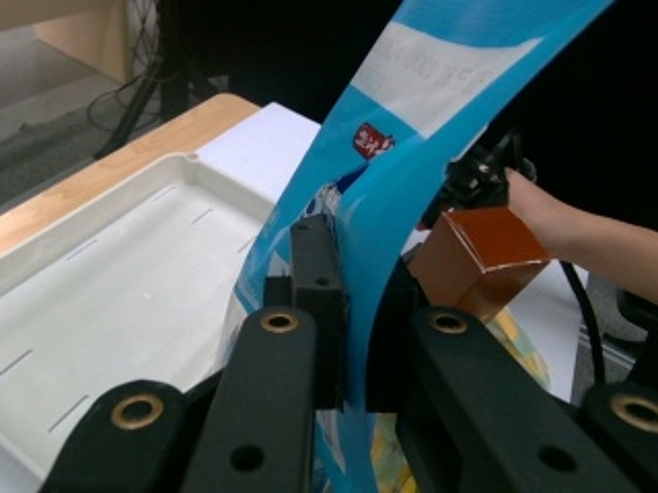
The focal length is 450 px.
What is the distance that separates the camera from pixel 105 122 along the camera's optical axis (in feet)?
5.466

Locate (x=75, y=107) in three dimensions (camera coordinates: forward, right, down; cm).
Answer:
(168.0, -100.6, -55.1)

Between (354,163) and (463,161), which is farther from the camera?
(463,161)

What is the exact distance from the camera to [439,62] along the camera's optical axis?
8.8 centimetres

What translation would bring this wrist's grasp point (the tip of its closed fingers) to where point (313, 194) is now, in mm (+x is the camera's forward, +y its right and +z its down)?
(15, -5, -17)

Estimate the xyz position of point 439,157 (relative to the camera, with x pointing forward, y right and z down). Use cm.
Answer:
(7.5, 1.8, -1.5)

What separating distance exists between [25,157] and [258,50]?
87.3cm

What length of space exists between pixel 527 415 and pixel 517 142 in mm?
401

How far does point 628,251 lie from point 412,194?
458 millimetres

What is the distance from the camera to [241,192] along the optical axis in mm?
492

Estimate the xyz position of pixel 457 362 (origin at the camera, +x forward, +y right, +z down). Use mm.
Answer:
(67, 19, 17)

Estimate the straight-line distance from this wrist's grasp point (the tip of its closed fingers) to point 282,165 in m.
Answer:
0.499

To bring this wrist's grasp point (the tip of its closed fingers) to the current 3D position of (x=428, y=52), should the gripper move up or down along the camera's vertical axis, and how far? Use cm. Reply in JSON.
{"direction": "up", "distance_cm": 4.1}

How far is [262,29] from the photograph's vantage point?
1379mm

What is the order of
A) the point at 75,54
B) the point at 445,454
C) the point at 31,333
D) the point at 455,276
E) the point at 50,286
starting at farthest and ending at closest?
the point at 75,54
the point at 50,286
the point at 31,333
the point at 455,276
the point at 445,454

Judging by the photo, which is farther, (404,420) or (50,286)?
(50,286)

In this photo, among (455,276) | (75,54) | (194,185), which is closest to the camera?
(455,276)

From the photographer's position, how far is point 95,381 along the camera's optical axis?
1.108ft

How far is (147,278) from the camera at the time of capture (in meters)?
0.415

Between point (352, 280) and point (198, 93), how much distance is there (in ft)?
5.751

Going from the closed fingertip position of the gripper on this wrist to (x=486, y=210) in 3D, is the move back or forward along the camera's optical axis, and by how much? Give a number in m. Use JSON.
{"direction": "forward", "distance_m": 0.183}

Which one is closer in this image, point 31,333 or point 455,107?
point 455,107

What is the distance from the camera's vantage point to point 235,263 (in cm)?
45.5

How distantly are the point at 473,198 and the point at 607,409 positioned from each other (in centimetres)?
36.2

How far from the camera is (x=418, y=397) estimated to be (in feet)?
0.256

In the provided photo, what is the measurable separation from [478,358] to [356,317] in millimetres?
22

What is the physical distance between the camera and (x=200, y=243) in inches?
18.19
